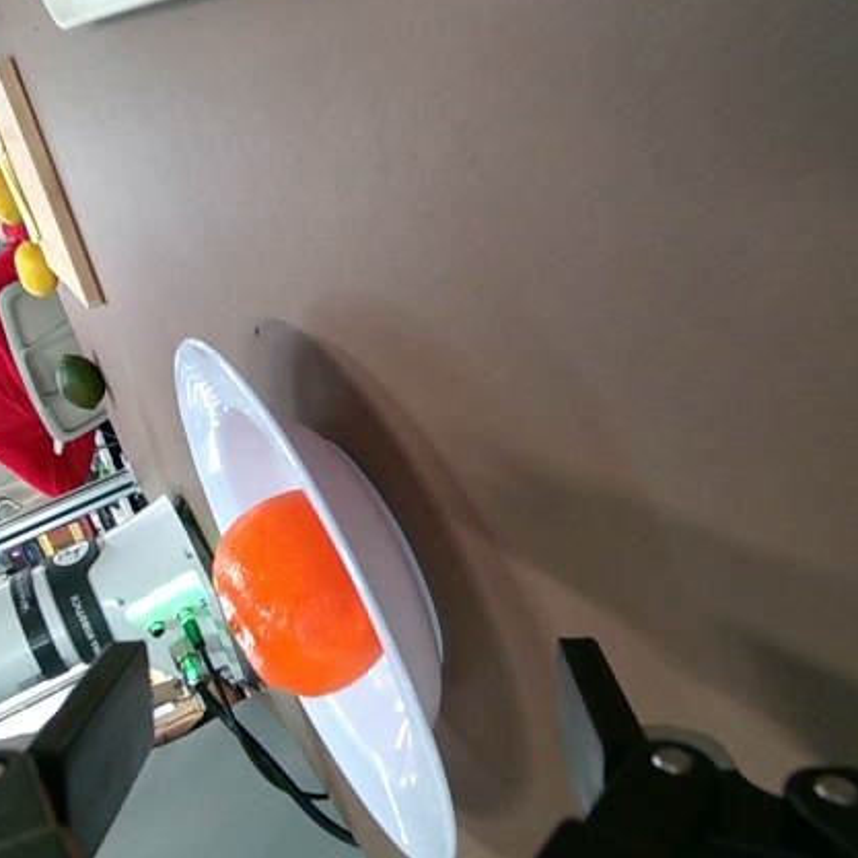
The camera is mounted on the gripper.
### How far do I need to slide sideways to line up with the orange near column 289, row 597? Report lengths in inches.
Should be 1.1 inches to the left.

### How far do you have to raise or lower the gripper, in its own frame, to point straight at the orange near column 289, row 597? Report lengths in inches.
It's 1.2 inches down.

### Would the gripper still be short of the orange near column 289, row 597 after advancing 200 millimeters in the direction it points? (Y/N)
N

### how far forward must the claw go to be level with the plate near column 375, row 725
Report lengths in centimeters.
The plate near column 375, row 725: 15.2 centimeters.

